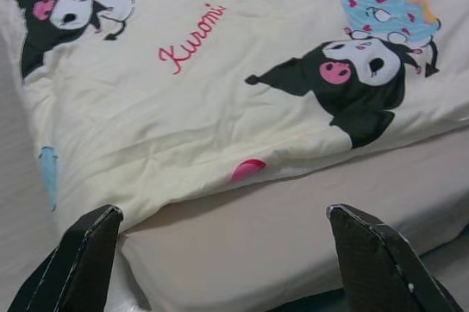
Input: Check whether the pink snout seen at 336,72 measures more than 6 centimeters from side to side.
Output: No
